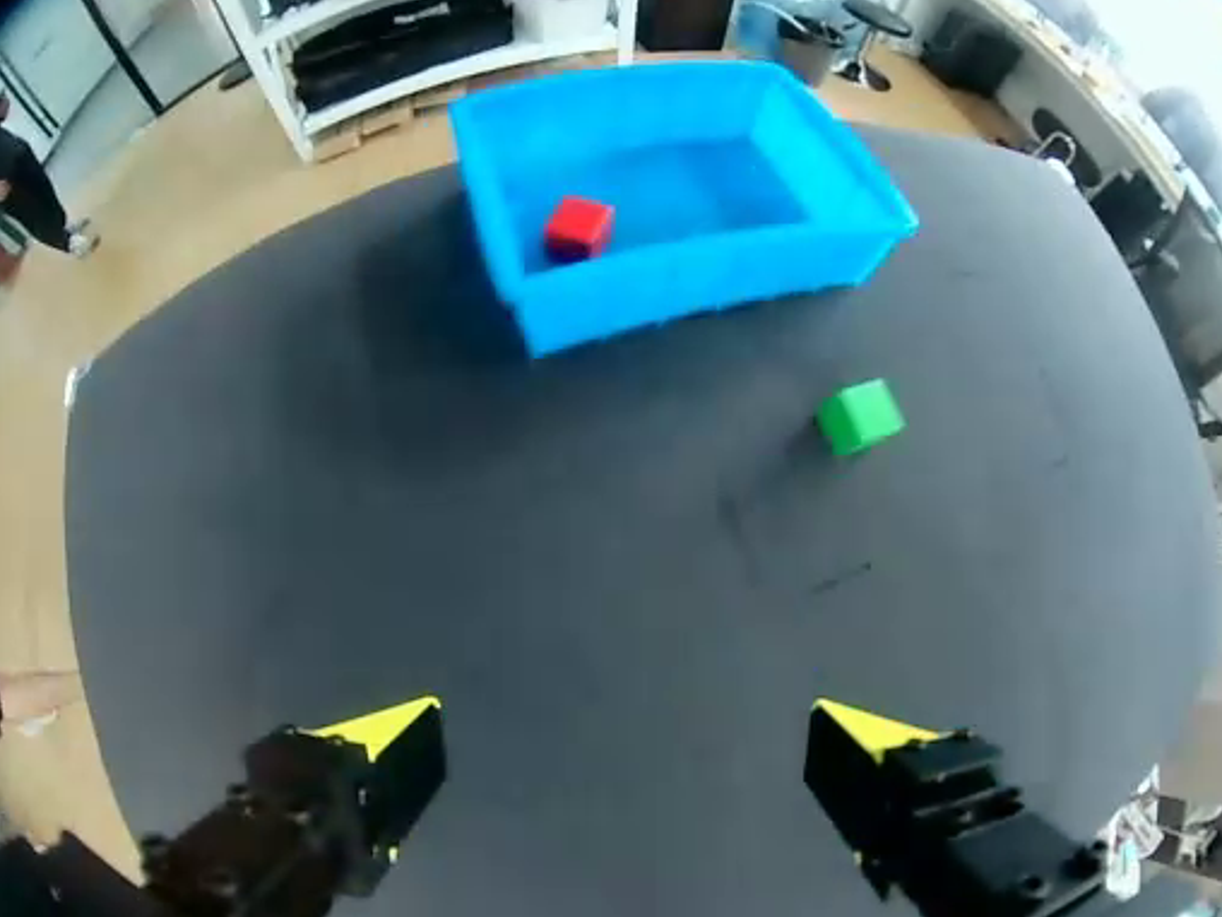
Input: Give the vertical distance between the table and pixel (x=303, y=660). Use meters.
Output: It's 0.000 meters up.
